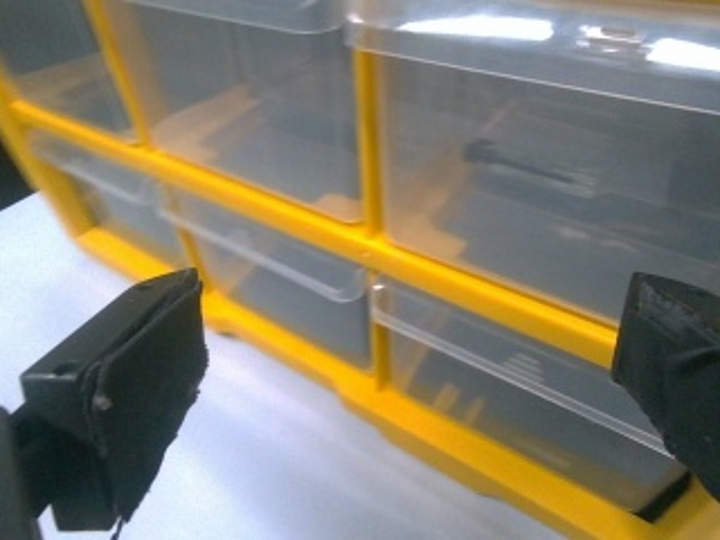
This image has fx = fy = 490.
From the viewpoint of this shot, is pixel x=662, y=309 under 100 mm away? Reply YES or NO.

YES

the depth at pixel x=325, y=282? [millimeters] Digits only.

188

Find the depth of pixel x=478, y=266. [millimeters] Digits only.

147

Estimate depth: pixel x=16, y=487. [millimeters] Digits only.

50

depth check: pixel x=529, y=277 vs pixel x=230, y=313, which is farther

pixel x=230, y=313

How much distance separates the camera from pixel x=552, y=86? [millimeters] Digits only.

103

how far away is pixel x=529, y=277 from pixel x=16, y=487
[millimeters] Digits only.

123

